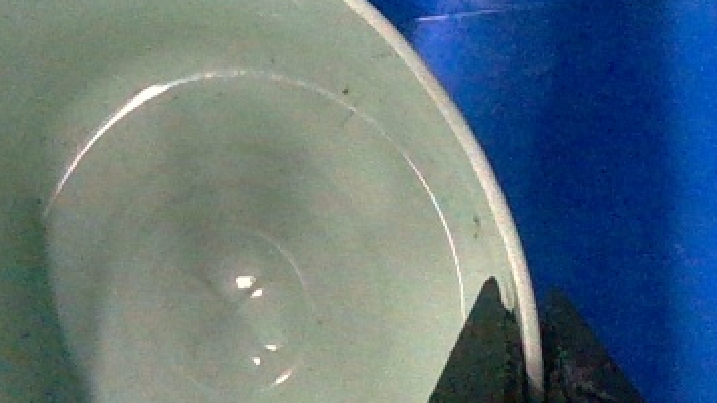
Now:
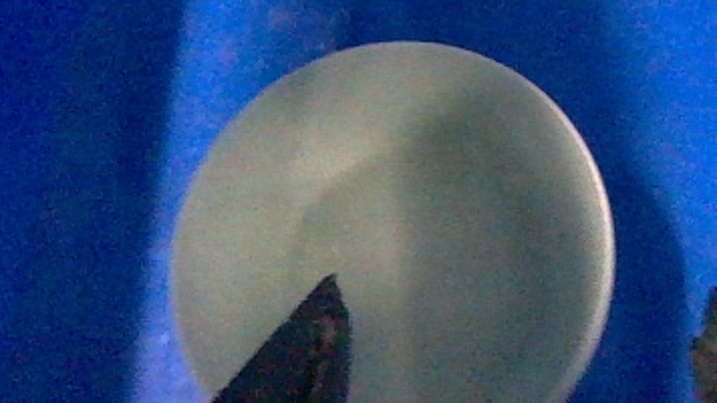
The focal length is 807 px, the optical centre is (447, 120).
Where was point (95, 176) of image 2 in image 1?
hidden
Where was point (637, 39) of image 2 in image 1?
[689, 160]
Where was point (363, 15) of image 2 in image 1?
[508, 125]
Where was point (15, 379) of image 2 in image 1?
hidden
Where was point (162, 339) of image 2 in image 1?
hidden
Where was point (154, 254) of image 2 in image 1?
hidden
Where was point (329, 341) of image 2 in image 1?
on the gripper
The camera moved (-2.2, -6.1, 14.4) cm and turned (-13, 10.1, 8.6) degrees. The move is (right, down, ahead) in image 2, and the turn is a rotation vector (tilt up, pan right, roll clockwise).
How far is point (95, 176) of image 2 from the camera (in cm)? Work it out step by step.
Match in image 1: hidden, so can't triangulate
Depth ≈ 30.8 cm
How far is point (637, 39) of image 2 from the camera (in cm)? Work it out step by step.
Match in image 1: (689, 160)
Lens distortion: small
Corrected for the turn = (689, 160) rotated by (13, -10.1, -8.6) degrees = (533, -48)
Disparity in x = 533 - 637 = -104 px
Pixels from centre = 533 - 447 = 86 px
Depth = (focal length × move right - pixels from centre × move ahead) / disparity = (807 × (-2.2) - 86 × 14.4) / (-104) = (-1775.4 - 1238.4) / (-104) = -3013.8 / (-104) = 29.0 cm
